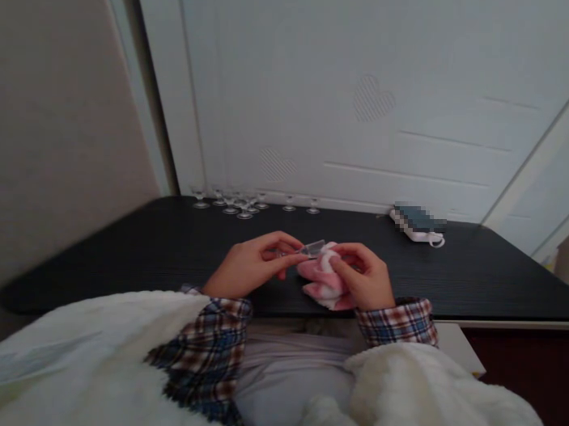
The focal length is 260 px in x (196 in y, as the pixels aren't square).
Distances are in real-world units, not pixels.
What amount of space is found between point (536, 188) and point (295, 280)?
0.643 meters

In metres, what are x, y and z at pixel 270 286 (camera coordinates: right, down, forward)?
(-0.020, 0.137, 0.365)

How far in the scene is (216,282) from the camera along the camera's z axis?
27.7 centimetres

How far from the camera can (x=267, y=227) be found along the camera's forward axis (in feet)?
2.141

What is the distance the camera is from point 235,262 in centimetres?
29.0

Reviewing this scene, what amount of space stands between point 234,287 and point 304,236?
0.344m

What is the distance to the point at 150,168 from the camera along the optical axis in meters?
0.598

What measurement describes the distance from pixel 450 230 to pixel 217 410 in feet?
2.017

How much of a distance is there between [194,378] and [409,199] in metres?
0.573

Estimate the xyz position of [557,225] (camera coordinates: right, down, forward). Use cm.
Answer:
(77.4, 3.9, 56.7)

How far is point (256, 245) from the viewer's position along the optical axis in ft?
1.003

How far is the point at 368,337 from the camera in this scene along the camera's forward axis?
248mm

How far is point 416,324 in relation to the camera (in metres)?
0.228

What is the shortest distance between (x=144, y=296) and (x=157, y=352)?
92mm

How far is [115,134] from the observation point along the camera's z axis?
509 mm

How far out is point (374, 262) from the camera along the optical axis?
28.3 centimetres

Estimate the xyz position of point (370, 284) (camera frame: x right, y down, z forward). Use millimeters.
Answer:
(92, 106, 263)
